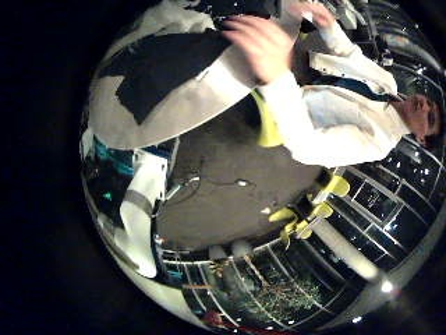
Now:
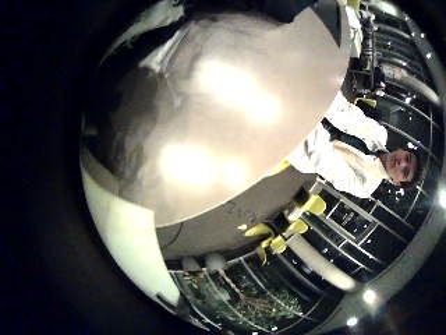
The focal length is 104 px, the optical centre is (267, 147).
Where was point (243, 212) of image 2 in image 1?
[265, 195]
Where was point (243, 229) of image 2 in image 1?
[266, 213]
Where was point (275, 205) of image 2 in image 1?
[297, 188]
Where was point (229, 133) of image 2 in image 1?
[208, 77]
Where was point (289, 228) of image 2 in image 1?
[313, 212]
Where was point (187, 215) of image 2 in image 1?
[189, 129]
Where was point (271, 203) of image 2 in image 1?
[292, 185]
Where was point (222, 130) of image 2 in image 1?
[204, 76]
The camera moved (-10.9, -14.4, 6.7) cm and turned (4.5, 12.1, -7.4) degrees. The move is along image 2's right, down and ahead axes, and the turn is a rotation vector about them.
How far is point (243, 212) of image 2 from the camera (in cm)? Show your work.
In image 1: (265, 195)
Lens distortion: too large to triangulate
Estimated depth ≈ 150.1 cm
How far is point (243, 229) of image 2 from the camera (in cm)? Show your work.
In image 1: (266, 213)
Lens distortion: too large to triangulate
Estimated depth ≈ 178.7 cm
